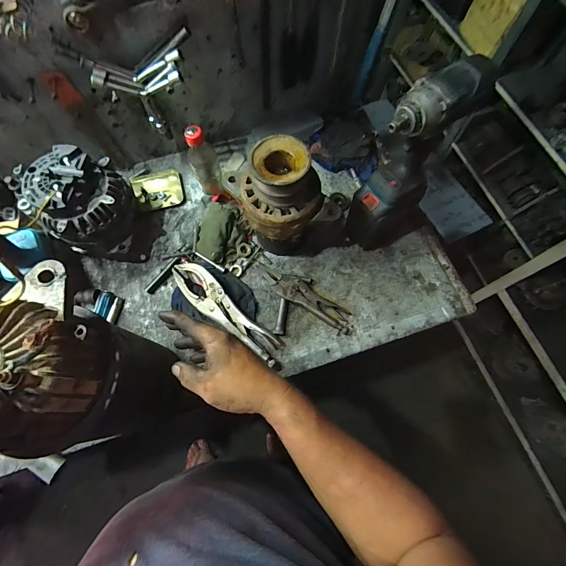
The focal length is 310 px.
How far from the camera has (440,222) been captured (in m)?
1.177

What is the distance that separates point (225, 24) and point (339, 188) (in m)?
0.369

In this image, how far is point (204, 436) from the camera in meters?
1.395

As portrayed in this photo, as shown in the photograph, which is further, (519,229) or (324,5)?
(519,229)

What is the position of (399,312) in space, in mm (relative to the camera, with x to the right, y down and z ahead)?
(232, 59, 618)

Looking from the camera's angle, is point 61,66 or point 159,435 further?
point 159,435

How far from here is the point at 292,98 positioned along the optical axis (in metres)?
0.701

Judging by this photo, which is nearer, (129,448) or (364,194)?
(364,194)

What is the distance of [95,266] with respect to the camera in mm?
658

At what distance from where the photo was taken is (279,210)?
1.668 feet

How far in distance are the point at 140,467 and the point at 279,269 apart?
47.21 inches

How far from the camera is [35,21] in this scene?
457 millimetres

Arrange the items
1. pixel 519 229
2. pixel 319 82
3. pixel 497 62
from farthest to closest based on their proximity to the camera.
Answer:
pixel 519 229 → pixel 497 62 → pixel 319 82

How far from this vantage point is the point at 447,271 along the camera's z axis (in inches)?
25.50

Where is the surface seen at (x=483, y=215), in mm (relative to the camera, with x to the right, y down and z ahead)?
(739, -249, 1146)

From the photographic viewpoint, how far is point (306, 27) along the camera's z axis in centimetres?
56.9

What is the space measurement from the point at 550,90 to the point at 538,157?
0.673 feet

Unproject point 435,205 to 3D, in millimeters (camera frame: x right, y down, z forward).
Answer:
(586, -299, 1195)

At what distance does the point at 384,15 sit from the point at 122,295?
2.321 feet

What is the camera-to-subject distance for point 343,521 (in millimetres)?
334

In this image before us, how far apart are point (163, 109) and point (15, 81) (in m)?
0.239

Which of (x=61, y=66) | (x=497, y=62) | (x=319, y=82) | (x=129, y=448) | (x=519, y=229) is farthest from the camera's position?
(x=129, y=448)

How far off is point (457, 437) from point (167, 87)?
1.786 metres
